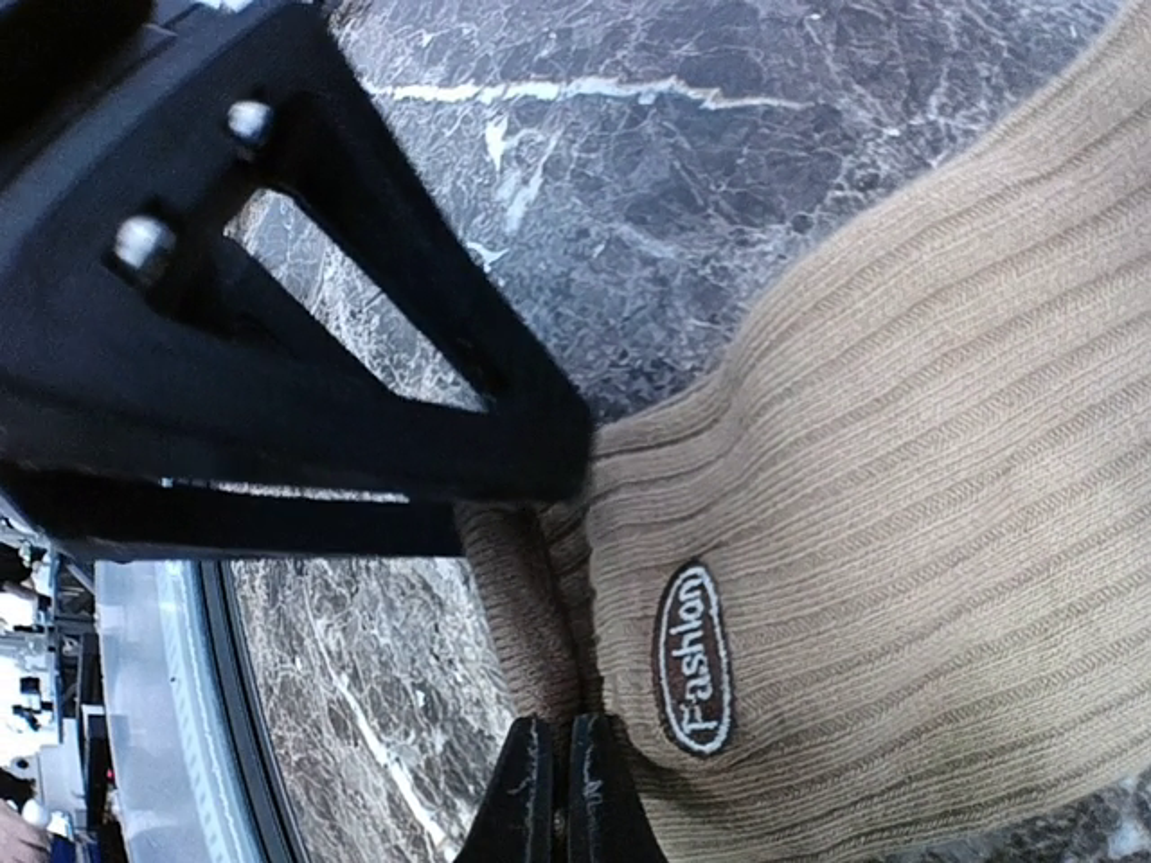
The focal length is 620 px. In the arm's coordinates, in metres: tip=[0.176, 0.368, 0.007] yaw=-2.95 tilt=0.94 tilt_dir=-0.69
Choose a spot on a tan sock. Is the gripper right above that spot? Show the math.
Tan sock: pixel (860, 594)
Spot straight below the gripper: (560, 744)
Error right in the image ≈ 0.050 m
Error up in the image ≈ 0.026 m
Image right, in the arm's axes = (cos(yaw), sin(yaw)) = (cos(-2.95), sin(-2.95)) = (-0.982, -0.190)
Image up, in the arm's axes = (-sin(yaw), cos(yaw)) = (0.190, -0.982)
Move = error right * image right + error up * image up = 0.050 * (-0.982, -0.190) + 0.026 * (0.190, -0.982) = (-0.044, -0.035) m
Target = tip + move = (0.176, 0.368) + (-0.044, -0.035) = (0.132, 0.333) m
Length of the move = sqrt((-0.044)^2 + (-0.035)^2) = 0.056 m
Lined up (within 0.02 m)? 0.056 >= 0.02, so no
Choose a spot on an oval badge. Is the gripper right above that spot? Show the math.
Oval badge: pixel (693, 666)
Spot straight below the gripper: (560, 744)
Error right in the image ≈ 0.026 m
Error up in the image ≈ 0.016 m
Image right, in the arm's axes = (cos(yaw), sin(yaw)) = (cos(-2.95), sin(-2.95)) = (-0.982, -0.190)
Image up, in the arm's axes = (-sin(yaw), cos(yaw)) = (0.190, -0.982)
Move = error right * image right + error up * image up = 0.026 * (-0.982, -0.190) + 0.016 * (0.190, -0.982) = (-0.022, -0.021) m
Target = tip + move = (0.176, 0.368) + (-0.022, -0.021) = (0.154, 0.347) m
Length of the move = sqrt((-0.022)^2 + (-0.021)^2) = 0.030 m
Lined up (within 0.02 m)? 0.030 >= 0.02, so no
